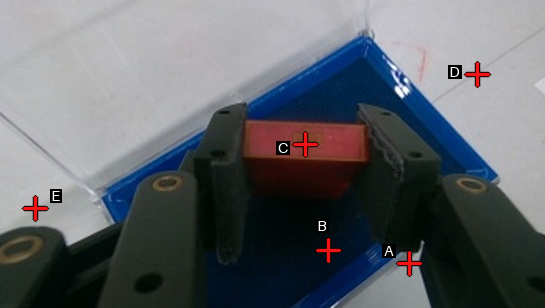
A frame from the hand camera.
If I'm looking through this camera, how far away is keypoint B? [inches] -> 4.8
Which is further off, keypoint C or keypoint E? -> keypoint E
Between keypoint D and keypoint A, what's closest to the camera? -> keypoint A
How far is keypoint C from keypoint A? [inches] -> 2.9
